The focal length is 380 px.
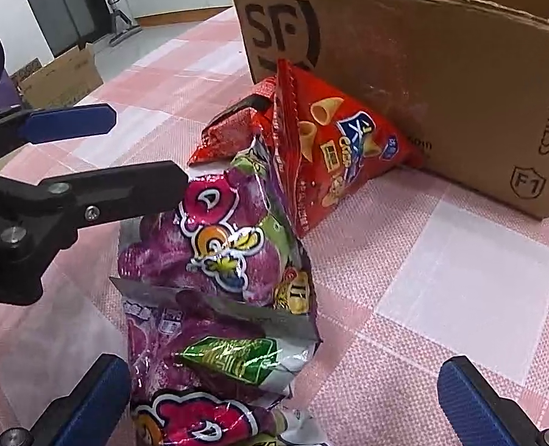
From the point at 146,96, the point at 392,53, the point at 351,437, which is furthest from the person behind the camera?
the point at 146,96

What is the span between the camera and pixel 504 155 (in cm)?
16.9

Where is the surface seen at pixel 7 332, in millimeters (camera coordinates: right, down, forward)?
(-181, 68, 196)

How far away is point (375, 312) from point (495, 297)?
0.201 ft

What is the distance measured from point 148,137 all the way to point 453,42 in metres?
0.254

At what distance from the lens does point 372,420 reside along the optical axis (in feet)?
0.433

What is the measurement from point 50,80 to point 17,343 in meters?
1.656

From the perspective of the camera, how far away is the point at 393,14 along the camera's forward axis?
159mm

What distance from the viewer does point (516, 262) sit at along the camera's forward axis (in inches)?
6.49

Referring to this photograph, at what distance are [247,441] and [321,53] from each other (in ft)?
0.665

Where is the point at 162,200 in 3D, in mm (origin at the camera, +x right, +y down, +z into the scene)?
(-38, -8, 125)

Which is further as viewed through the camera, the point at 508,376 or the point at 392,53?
the point at 392,53

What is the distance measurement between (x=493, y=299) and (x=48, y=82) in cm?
181.9

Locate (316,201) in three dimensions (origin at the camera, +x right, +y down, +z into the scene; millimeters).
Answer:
(21, -11, 189)

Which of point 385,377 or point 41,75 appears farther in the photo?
point 41,75

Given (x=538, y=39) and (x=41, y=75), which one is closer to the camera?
(x=538, y=39)

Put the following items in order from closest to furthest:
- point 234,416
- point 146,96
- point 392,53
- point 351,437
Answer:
point 234,416 → point 351,437 → point 392,53 → point 146,96

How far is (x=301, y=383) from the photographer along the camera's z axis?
149mm

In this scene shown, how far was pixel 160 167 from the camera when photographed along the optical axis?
4.81 inches

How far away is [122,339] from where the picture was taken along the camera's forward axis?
17.9 cm

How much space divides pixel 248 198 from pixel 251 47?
5.51 inches

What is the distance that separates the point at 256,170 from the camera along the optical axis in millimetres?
161

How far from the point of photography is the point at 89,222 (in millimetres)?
109
